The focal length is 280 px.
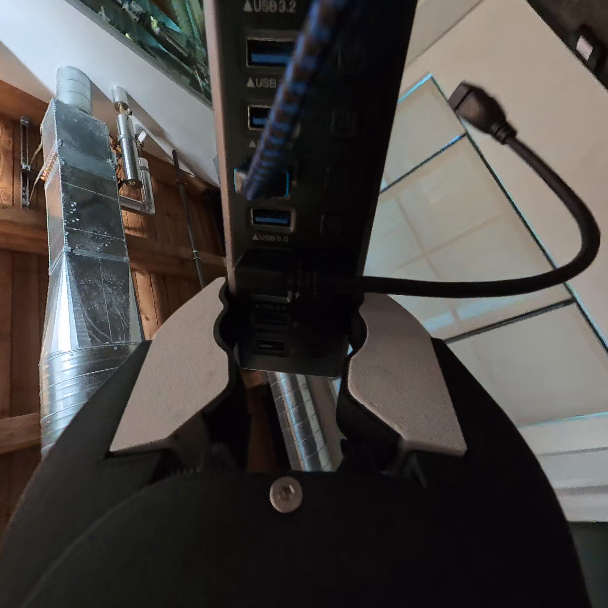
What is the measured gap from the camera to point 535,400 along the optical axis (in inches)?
80.93

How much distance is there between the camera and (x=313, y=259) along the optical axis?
0.320 ft

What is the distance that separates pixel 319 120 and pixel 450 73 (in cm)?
329.8

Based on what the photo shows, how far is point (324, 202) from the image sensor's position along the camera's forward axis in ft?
0.28

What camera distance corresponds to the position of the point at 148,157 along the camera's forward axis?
272.9 cm

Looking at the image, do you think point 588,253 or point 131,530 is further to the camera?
point 588,253

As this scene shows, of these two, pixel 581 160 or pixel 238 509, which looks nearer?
pixel 238 509

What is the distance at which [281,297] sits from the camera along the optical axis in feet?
0.34

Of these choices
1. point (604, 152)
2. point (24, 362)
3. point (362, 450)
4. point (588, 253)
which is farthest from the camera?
point (604, 152)

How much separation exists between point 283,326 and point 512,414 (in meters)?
2.66

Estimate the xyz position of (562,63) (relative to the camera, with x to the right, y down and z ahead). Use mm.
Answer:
(1821, -1703, 2005)

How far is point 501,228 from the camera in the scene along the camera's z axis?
222.6cm

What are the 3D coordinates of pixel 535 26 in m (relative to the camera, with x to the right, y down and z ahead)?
(1.713, -2.069, 2.100)

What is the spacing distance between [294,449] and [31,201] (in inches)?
105.19

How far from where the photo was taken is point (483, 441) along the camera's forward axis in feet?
0.21

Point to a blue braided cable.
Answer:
(288, 86)

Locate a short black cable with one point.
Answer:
(524, 284)

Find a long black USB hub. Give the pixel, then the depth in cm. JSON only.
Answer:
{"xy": [322, 104], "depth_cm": 7.3}

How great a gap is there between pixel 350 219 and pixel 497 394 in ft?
8.68

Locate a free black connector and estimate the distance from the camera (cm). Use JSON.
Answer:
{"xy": [473, 108], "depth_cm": 14.3}

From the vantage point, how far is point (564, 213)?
6.482 ft
